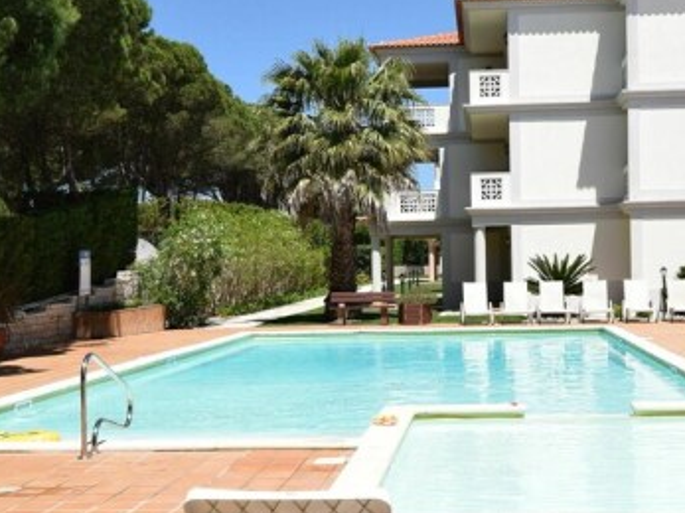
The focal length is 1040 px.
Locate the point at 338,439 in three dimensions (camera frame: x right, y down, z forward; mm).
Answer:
(-33, 1598, 9105)

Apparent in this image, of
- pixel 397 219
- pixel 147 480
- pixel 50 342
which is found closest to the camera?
pixel 147 480

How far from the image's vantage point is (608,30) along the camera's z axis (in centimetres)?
2873

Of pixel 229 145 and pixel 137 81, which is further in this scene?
pixel 229 145

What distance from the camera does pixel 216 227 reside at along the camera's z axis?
25.6 meters

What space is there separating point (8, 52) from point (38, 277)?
6.66 meters

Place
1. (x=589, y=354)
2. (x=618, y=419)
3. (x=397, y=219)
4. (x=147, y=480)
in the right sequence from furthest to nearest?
(x=397, y=219)
(x=589, y=354)
(x=618, y=419)
(x=147, y=480)

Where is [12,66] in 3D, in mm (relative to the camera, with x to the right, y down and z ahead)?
(-5632, -3255, 18342)

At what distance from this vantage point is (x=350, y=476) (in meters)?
7.33

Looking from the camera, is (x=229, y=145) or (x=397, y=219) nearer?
(x=397, y=219)

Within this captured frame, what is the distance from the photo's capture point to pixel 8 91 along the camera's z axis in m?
18.4

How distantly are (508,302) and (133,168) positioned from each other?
88.6ft

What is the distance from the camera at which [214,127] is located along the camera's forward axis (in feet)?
156

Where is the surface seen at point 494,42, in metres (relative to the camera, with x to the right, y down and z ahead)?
(4.68, -6.58, 32.10)

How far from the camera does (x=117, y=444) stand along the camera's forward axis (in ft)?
30.1

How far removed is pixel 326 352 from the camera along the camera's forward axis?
66.8 ft

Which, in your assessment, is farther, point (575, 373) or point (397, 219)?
point (397, 219)

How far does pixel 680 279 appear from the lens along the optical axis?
25888mm

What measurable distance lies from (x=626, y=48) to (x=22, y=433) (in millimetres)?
21503

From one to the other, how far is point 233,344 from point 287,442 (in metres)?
12.6

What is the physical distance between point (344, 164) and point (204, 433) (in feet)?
47.0

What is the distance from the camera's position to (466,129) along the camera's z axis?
32.2 m

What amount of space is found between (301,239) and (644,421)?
2937 cm
